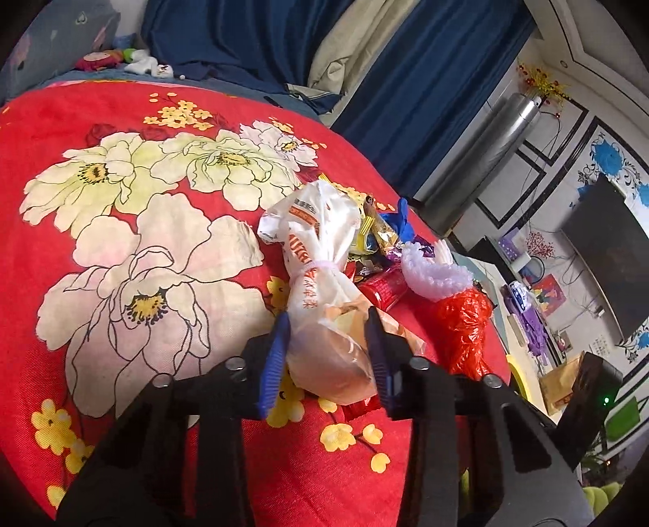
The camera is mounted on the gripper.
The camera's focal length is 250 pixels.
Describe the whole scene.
A tilted wide-angle view shows a bed with a red cover printed with large pale flowers, with plastic bags and shiny packets piled on it. Black gripper jaws reach in from the bottom. Behind the bed are blue curtains, and to the right are a cluttered white table and a dark screen on a decorated wall.
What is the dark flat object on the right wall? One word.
Television
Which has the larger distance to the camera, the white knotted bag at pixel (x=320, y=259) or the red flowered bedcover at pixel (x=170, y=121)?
red flowered bedcover
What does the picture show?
A black gripper reaches toward plastic bags and packets on a red floral bedcover in a bedroom.
